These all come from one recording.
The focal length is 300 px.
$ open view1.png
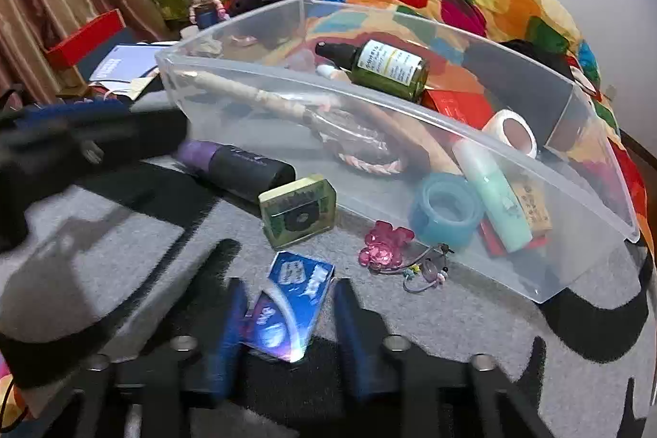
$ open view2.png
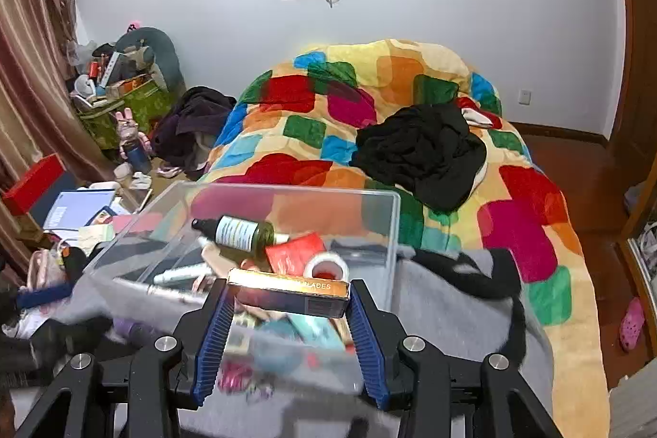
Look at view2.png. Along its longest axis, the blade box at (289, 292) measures 5 centimetres.
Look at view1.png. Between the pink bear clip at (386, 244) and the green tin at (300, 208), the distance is 5 centimetres.
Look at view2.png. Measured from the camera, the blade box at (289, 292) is 11 centimetres away.
